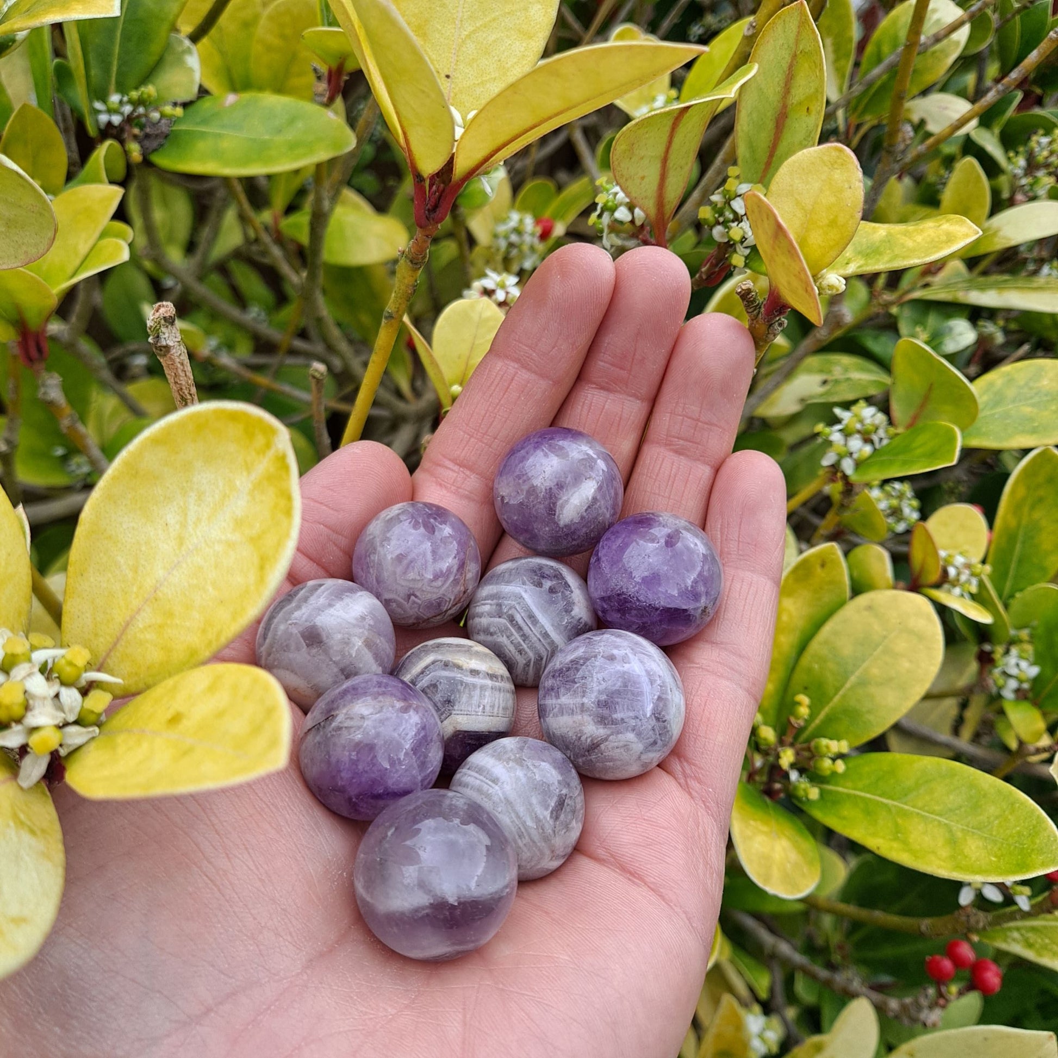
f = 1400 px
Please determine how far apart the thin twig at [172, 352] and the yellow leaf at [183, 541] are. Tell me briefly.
I get 5 cm.
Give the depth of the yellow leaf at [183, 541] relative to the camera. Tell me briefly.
The camera is 23 cm from the yellow leaf at [183, 541].
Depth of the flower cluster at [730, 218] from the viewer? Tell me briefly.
It's about 30 cm away.
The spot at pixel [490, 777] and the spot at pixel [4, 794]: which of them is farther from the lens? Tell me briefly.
the spot at pixel [490, 777]
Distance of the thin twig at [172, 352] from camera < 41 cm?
yep
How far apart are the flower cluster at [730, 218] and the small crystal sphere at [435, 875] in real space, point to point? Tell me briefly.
They're about 15 cm apart.
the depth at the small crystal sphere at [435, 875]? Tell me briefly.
25 cm.
